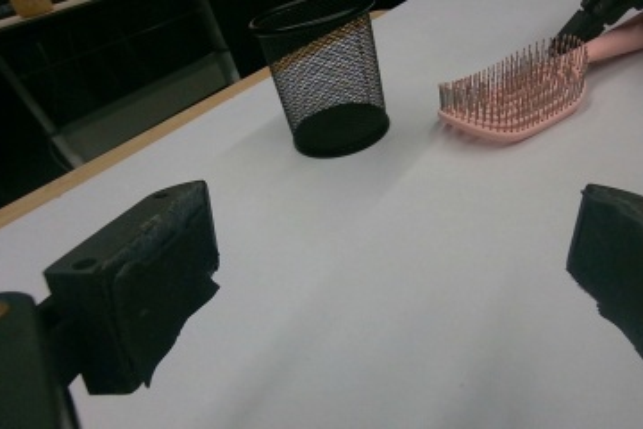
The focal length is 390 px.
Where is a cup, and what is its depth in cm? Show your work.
Location: (333, 81)
Edge pixels: (276, 84), (379, 70)
Size in the image = √((379 - 276)² + (84 - 70)²) = 104 px
Real size ≈ 7.7 cm
Depth = focal length × real size / size in the image = 390 × 7.7 / 104 = 28.9 cm
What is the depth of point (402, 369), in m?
0.161
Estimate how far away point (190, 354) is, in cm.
18.6
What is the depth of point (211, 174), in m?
0.324
